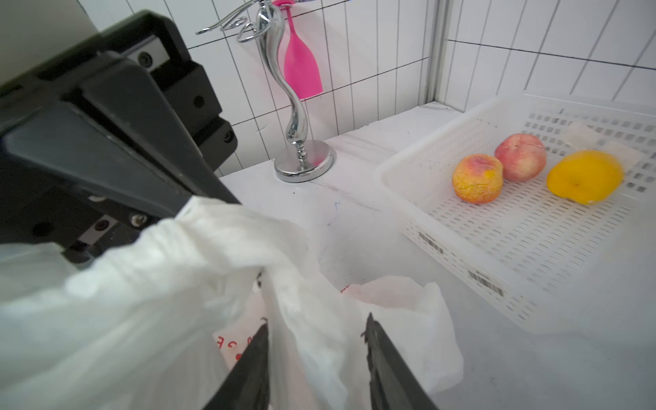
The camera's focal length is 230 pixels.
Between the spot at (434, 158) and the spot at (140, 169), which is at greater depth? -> the spot at (434, 158)
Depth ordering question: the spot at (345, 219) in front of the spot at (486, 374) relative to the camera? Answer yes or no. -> no
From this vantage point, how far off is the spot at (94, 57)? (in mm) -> 81 millimetres
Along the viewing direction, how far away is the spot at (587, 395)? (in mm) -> 213 millimetres
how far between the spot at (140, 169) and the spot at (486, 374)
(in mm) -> 331 millimetres
